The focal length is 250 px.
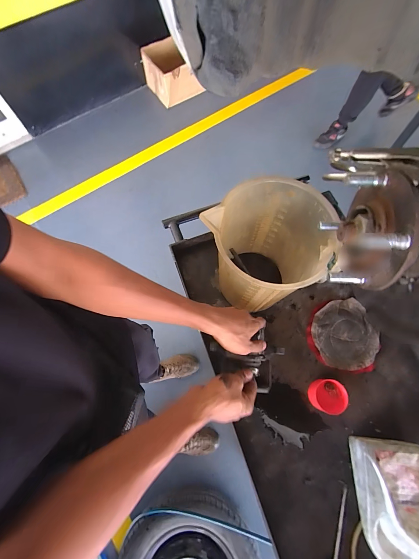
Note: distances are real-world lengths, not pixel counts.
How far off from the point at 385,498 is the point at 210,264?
0.576 meters

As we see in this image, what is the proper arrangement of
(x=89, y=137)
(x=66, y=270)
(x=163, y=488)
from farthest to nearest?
(x=89, y=137)
(x=163, y=488)
(x=66, y=270)

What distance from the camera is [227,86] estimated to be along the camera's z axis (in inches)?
13.38

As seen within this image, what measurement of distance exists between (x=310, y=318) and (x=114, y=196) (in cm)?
150.3

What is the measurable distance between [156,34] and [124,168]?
39.08 inches

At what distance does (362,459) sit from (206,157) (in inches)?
82.08

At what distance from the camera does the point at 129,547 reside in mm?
970

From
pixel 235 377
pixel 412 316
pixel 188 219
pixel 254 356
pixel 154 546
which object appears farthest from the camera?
pixel 154 546

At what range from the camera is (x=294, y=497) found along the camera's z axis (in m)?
0.498

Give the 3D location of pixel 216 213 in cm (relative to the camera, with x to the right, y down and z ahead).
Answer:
(1.2, -10.9, 41.5)

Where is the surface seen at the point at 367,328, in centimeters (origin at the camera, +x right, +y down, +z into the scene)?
(38.0, 11.7, 60.5)

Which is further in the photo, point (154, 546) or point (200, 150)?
point (200, 150)

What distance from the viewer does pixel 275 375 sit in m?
0.582

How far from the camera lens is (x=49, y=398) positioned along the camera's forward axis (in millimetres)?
259

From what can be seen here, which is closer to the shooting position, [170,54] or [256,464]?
[256,464]

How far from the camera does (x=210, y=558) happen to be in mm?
970

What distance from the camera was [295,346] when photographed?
609mm

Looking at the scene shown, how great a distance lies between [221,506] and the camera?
1.030 m

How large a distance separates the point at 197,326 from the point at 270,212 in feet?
0.917

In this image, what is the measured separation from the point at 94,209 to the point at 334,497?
5.746 feet

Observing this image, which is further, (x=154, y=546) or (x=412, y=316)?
(x=154, y=546)

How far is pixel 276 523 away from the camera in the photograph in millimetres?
485

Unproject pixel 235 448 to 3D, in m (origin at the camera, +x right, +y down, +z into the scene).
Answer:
(0.125, 0.823, 1.226)
